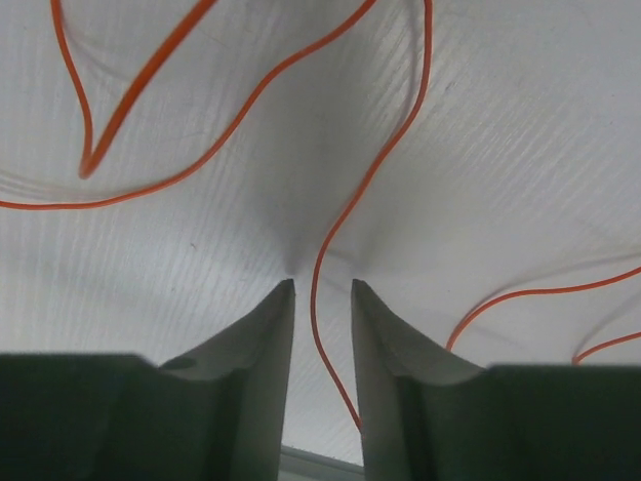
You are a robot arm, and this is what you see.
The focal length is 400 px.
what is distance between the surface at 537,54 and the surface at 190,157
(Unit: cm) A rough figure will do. Roughly 11 cm.
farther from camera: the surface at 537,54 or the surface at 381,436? The surface at 537,54.
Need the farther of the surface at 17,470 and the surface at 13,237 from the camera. The surface at 13,237.
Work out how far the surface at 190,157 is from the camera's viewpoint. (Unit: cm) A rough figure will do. Roughly 13 cm.
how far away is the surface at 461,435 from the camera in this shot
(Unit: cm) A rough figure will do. Roughly 4 cm.
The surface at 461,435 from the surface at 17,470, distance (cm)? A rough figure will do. Roughly 4 cm.
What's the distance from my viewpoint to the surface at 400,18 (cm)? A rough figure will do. Roughly 11 cm.
